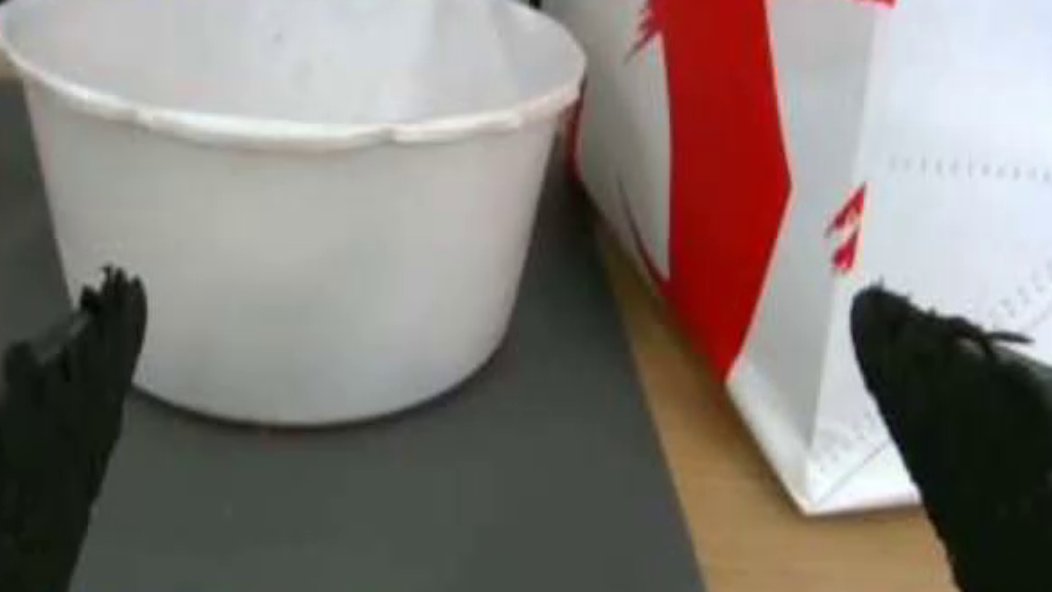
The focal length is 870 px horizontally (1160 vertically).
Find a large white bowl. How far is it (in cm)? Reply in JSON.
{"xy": [304, 146], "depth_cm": 26.4}
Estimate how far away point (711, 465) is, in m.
0.33
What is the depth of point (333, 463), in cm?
31.4
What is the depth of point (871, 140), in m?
0.25
